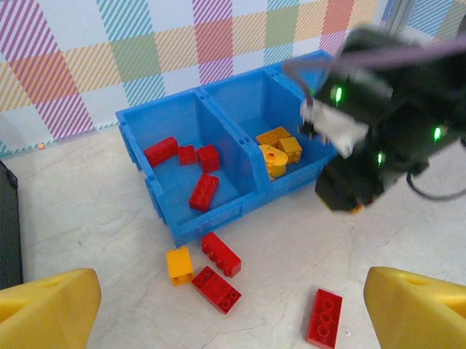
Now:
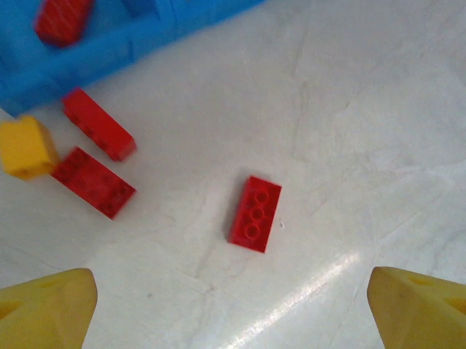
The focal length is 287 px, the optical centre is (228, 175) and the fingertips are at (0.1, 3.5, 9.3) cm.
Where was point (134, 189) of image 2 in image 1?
[240, 294]
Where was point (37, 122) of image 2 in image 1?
[188, 250]
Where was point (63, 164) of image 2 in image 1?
[199, 275]
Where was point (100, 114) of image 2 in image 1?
[222, 246]
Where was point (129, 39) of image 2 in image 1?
[241, 205]
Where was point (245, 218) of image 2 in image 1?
[317, 320]
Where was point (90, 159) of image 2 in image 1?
[214, 273]
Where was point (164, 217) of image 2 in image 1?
[258, 318]
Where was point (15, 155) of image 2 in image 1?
[176, 268]
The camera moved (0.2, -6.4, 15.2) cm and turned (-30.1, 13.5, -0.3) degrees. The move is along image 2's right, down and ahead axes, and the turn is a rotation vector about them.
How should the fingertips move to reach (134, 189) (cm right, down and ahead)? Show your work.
In image 1: (240, 294)
Lens distortion: small
Without the rotation = (240, 294) rotated by (30.1, -13.5, 0.3) degrees = (171, 137)
Shift in y = 137 − 189 = -52 px
Pixels from centre = 137 − 175 = -38 px
Depth = (focal length × move down − pixels from centre × move ahead) / shift = (287 × (-6.4) − (-38) × 15.2) / (-52) = (-1836.8 − (-577.6)) / (-52) = -1259.2 / (-52) = 24.2 cm
Right of the camera = (x − centre x) × depth / focal length = (134 − 228) × 24.2 / 287 = -7.9 cm
Down from the camera = (y − centre y) × depth / focal length = (189 − 175) × 24.2 / 287 = 1.2 cm
Offset = (right, down, depth) − fingertips = (-7.9, 1.2, 24.2) − (0.1, 3.5, 9.3) = (-8.0, -2.3, 14.9) cm
Between the fingers? no
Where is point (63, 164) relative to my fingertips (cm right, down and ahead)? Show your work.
In image 1: (199, 275)
Lens distortion: small
Without the rotation = (199, 275) rotated by (30.1, -13.5, 0.3) degrees = (129, 120)
Shift in x = 129 − 63 = 66 px
Pixels from centre = 129 − 228 = -99 px
Depth = (focal length × move right − pixels from centre × move ahead) / shift = (287 × 0.2 − (-99) × 15.2) / 66 = (57.4 − (-1504.8)) / 66 = 1562.2 / 66 = 23.7 cm
Right of the camera = (x − centre x) × depth / focal length = (63 − 228) × 23.7 / 287 = -13.6 cm
Down from the camera = (y − centre y) × depth / focal length = (164 − 175) × 23.7 / 287 = -0.9 cm
Offset = (right, down, depth) − fingertips = (-13.6, -0.9, 23.7) − (0.1, 3.5, 9.3) = (-13.7, -4.4, 14.4) cm
Between the fingers? no
